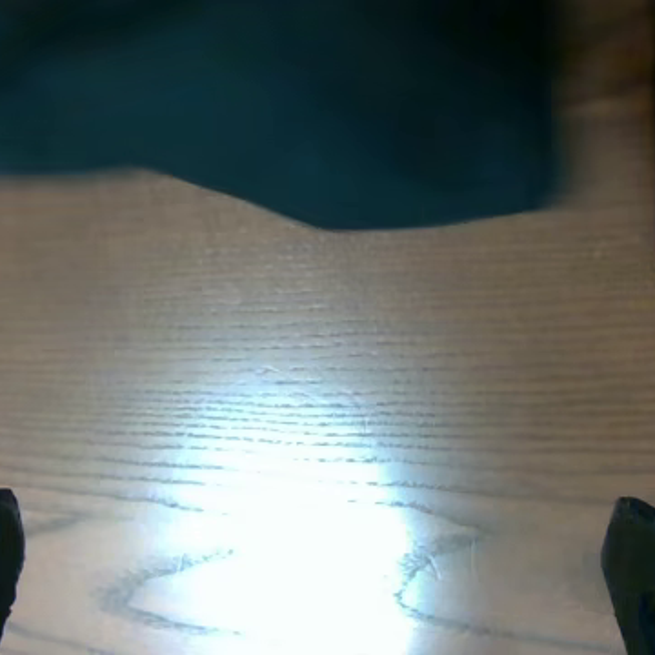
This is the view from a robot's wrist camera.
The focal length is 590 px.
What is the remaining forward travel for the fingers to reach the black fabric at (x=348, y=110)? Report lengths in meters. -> 0.181 m.
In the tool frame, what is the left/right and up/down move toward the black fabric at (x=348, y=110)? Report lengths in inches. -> 0.5 in to the right; 2.0 in up.
